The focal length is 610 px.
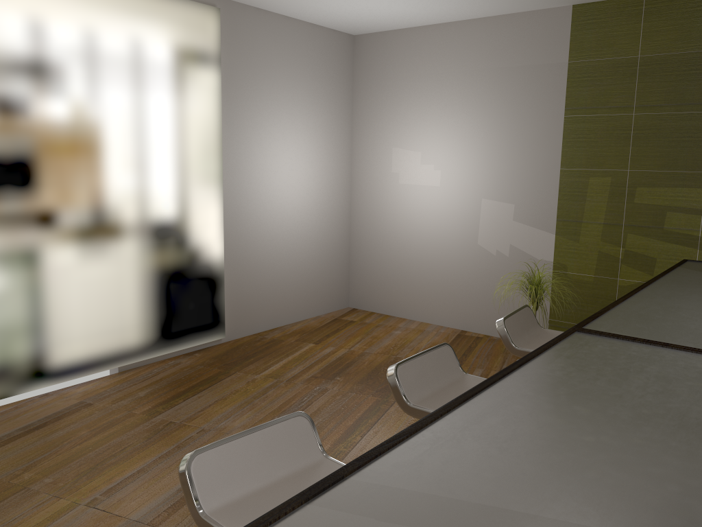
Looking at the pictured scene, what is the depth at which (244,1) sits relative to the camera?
4.79m

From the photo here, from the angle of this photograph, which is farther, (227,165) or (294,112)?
(294,112)

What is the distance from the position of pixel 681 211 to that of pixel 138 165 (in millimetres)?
3913

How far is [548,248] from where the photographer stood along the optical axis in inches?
199

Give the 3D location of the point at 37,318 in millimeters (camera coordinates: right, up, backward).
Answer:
(-1980, -344, -3838)

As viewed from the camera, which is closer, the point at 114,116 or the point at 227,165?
the point at 114,116

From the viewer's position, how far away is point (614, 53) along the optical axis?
4569 mm

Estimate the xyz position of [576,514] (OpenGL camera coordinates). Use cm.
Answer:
(26, -29, -70)

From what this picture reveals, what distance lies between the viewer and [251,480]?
1473 mm

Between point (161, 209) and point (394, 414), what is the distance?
88.2 inches

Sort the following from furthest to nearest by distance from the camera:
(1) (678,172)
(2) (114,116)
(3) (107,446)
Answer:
(1) (678,172)
(2) (114,116)
(3) (107,446)

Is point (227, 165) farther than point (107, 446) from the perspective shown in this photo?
Yes

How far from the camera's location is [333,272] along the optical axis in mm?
6181

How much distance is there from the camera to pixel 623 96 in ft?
15.0

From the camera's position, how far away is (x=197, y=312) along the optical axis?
484 cm

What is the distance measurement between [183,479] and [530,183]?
4.31 metres

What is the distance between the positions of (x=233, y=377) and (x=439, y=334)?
2.01 m

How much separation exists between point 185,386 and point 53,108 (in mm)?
1963

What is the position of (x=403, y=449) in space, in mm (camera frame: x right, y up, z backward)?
(73, -259, -846)

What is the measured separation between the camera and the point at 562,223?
4960mm

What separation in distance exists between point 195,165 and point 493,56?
265 cm

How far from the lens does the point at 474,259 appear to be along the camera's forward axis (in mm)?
5491

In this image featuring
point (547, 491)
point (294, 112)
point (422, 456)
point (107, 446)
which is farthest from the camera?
point (294, 112)
